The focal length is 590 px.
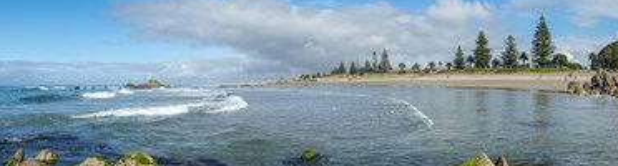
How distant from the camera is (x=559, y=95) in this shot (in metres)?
70.0

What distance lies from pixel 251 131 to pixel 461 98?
41250mm

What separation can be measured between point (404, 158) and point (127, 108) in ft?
134

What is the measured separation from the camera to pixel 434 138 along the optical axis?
28421mm

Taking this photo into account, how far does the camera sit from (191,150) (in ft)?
86.4

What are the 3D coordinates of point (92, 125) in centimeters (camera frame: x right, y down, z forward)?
(-1394, 282, 3918)

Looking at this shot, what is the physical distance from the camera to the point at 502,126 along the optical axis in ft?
110

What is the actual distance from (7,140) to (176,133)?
8.37 meters

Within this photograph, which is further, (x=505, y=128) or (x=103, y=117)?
(x=103, y=117)

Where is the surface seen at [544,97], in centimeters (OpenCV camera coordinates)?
(2765, 167, 6665)

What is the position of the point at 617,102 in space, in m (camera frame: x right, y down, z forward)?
(29.91, 1.85, 54.47)

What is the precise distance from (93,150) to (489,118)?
82.1ft

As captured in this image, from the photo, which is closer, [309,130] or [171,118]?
[309,130]

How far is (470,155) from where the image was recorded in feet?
75.6

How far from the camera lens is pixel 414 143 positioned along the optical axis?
26613 millimetres

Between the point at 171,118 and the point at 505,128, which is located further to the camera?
the point at 171,118

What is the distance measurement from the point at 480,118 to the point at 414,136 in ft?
39.7

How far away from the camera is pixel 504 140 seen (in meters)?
27.5

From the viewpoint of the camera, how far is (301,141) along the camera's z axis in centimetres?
2850

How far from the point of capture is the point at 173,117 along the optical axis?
44.8 metres

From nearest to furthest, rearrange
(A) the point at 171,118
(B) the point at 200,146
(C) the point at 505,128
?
(B) the point at 200,146 < (C) the point at 505,128 < (A) the point at 171,118

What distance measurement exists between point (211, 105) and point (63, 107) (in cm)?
1482

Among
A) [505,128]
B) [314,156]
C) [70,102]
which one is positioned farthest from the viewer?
[70,102]
